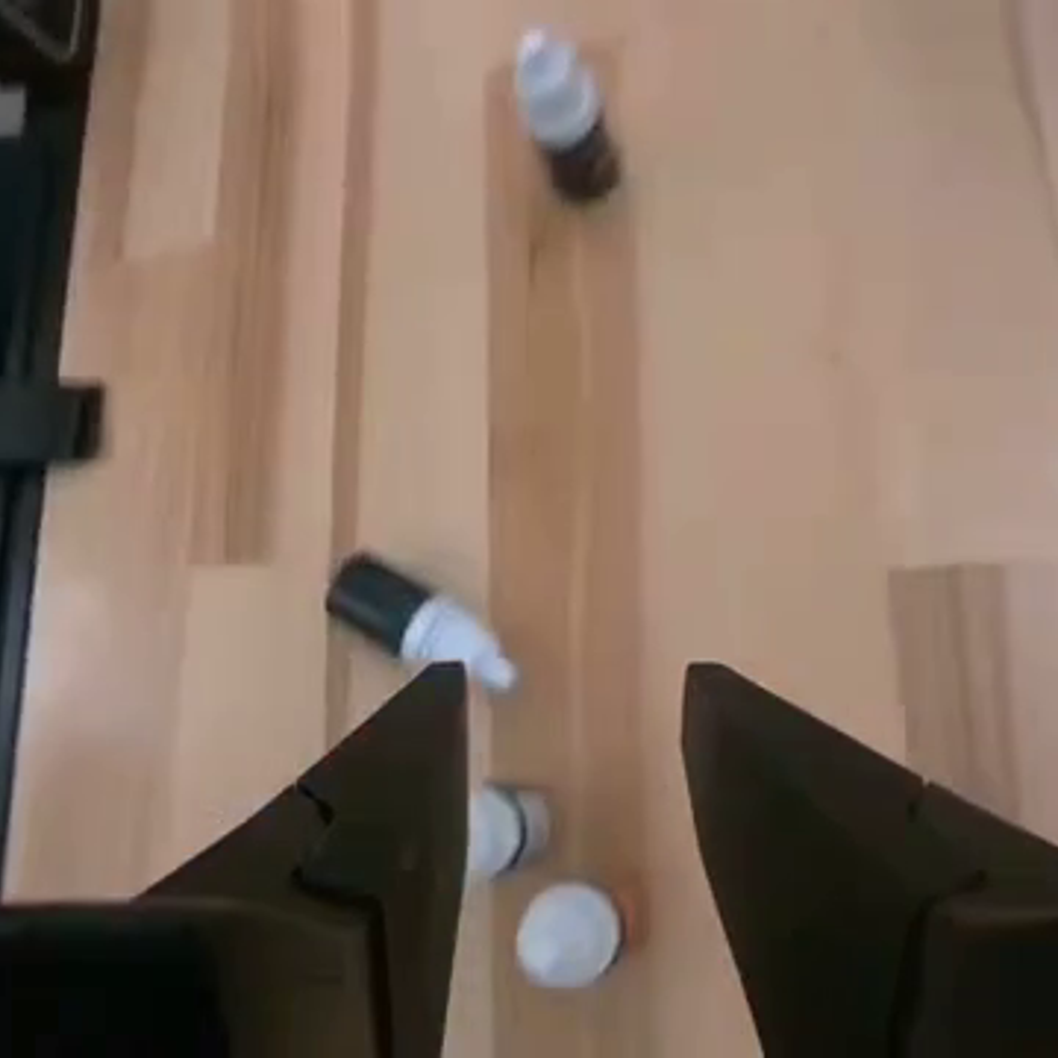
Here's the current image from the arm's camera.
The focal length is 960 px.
**How wide is the white cap @ (571, 936), so I know how far to open the claw? A rough figure will do. Tell me briefly.**
About 0.02m.

**Longest visible extent of the tiny white-capped bottle @ (401, 615)? A rough figure will do. Answer in a sentence.**
I make the tiny white-capped bottle @ (401, 615) about 0.05m.

**Depth comparison between the white cap @ (571, 936) and the tiny white-capped bottle @ (401, 615): which is farther? Answer in a sentence.**
The tiny white-capped bottle is further.

